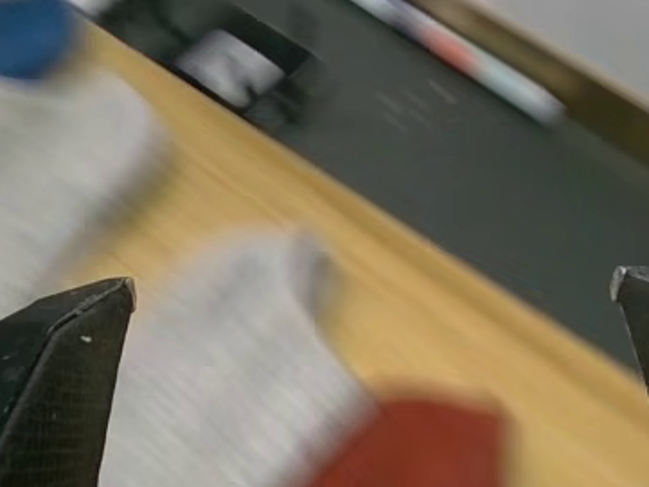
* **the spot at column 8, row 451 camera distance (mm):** 64
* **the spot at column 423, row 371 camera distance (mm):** 239
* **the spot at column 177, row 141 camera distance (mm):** 281
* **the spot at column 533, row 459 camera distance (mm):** 225
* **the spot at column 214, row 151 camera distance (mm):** 280
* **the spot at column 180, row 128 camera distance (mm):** 284
